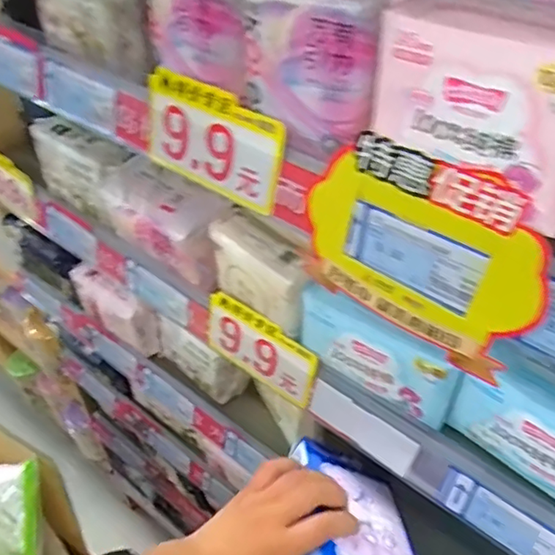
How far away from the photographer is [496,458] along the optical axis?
42.7cm

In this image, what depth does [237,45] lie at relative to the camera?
34.8 centimetres

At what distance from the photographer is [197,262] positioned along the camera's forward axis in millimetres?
517

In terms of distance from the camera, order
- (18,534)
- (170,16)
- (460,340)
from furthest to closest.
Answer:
1. (18,534)
2. (170,16)
3. (460,340)

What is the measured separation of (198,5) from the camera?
1.139ft

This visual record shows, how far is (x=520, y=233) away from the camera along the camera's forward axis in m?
0.27

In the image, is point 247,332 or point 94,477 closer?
point 247,332

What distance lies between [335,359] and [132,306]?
340 millimetres

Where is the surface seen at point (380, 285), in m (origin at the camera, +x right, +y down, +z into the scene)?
(0.060, 0.005, 0.335)

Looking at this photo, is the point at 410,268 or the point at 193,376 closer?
the point at 410,268

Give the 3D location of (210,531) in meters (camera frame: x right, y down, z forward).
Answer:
(-0.050, 0.192, 0.430)

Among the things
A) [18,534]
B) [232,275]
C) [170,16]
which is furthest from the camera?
[18,534]

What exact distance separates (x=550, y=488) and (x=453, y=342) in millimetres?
165

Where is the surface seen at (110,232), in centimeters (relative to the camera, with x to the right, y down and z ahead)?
(-17.3, -4.7, 59.5)

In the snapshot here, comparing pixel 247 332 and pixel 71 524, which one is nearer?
pixel 247 332

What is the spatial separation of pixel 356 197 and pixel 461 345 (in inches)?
3.99

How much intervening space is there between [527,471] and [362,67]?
30.0cm

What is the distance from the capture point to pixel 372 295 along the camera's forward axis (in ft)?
1.12

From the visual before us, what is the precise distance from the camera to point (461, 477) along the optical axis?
42.0 centimetres

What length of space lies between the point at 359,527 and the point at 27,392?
1288 mm

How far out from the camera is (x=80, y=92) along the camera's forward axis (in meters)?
0.45

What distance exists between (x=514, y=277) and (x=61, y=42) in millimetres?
387

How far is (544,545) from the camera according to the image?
398mm
